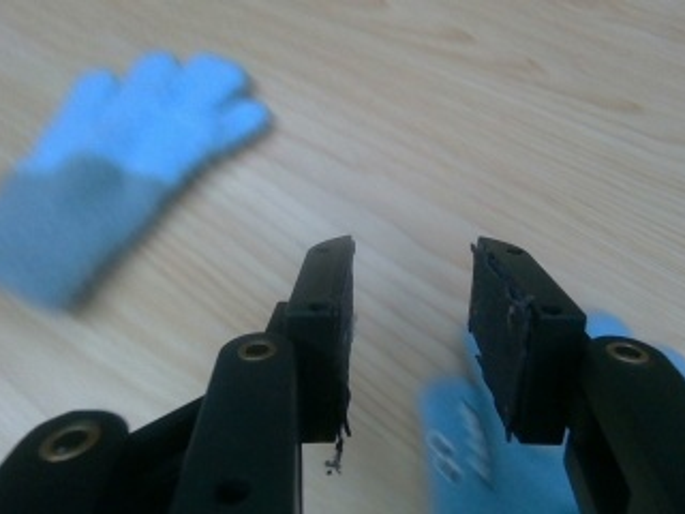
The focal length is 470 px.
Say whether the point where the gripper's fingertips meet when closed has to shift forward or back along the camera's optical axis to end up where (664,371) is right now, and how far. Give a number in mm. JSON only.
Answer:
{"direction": "back", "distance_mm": 47}

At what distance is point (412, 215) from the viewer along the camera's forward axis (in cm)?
18.5

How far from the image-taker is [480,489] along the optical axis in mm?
134

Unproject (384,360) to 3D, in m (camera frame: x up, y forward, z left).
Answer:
(-0.036, 0.161, -0.015)

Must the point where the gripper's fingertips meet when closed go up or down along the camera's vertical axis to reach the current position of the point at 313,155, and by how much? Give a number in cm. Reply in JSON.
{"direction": "up", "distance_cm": 5.0}

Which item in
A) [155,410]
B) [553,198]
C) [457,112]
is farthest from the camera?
[457,112]

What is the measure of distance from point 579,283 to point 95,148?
194mm

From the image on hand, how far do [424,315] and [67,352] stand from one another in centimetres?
12.7

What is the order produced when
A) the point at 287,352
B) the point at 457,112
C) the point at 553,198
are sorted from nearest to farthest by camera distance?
the point at 287,352
the point at 553,198
the point at 457,112

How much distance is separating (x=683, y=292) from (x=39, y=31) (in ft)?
1.041

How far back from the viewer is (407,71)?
21.8 centimetres

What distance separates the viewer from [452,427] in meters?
0.143

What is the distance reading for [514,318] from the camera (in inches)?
3.06

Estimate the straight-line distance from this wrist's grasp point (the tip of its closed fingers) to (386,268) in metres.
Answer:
0.064

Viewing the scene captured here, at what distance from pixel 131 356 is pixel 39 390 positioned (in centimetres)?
3.1

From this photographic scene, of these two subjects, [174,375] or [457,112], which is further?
[457,112]

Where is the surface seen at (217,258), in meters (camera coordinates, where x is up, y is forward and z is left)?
(0.000, 0.182, 0.048)

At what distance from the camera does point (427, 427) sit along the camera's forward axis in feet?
0.473

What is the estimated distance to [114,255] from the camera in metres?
0.181

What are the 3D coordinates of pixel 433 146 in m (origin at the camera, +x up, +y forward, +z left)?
(0.048, 0.199, -0.039)

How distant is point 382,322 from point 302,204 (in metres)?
0.059

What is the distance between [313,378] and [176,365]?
10.6cm

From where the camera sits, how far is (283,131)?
20.6cm

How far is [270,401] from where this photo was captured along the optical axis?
61mm

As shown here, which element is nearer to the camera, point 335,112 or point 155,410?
point 155,410

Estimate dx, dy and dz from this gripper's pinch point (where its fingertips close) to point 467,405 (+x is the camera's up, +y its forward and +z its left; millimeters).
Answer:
(-41, 34, -25)

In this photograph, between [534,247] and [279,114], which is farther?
[279,114]
